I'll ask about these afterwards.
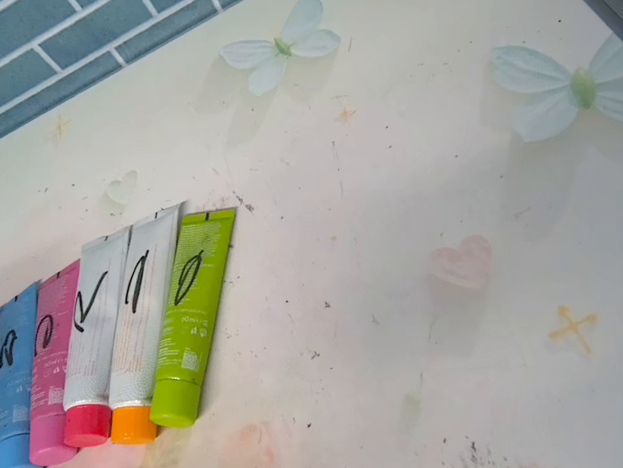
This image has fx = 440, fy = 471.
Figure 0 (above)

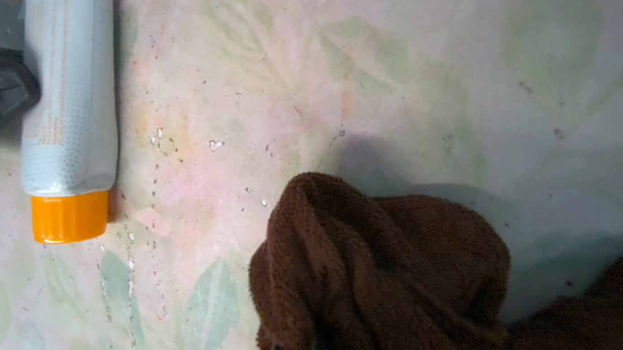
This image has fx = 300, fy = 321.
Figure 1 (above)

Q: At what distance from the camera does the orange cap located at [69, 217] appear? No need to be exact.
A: 5 in
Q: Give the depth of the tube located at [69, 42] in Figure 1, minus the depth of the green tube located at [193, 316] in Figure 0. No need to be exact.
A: -7 in
